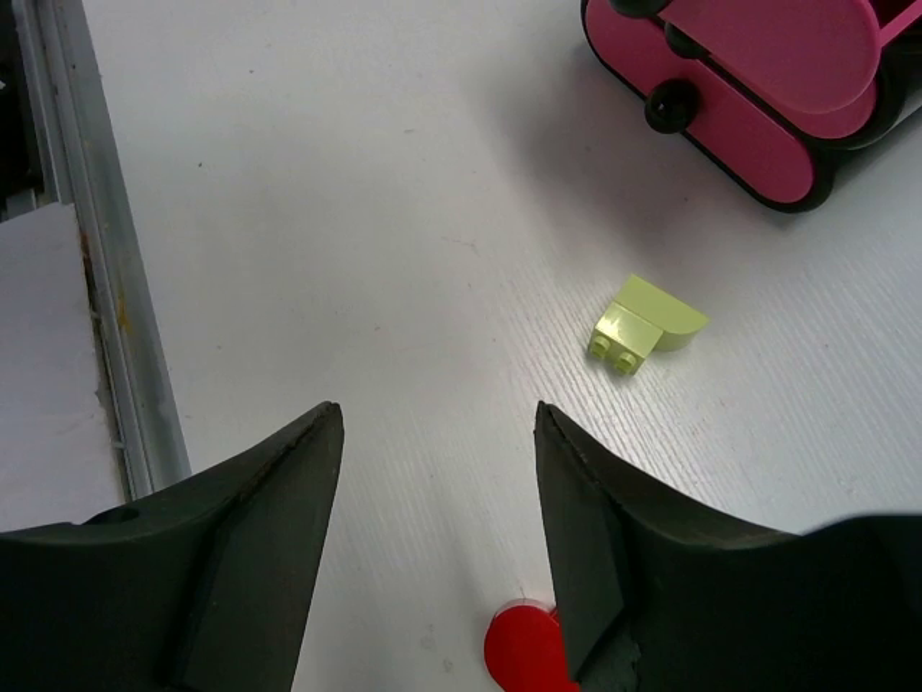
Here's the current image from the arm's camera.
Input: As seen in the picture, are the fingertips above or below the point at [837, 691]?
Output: above
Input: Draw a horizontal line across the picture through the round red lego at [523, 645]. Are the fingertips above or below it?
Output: above
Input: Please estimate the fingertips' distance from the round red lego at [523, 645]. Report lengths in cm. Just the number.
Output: 16.2
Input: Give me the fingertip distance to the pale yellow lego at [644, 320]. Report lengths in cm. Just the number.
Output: 18.3
